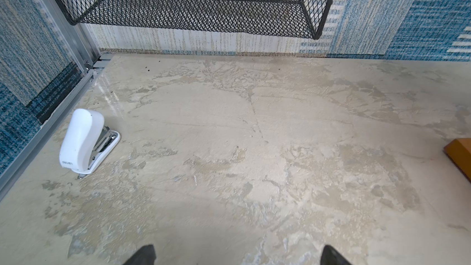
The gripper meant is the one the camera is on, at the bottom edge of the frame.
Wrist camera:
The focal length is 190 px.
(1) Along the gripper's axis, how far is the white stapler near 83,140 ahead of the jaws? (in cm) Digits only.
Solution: 10.8
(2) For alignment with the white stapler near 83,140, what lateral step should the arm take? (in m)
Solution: left 0.154
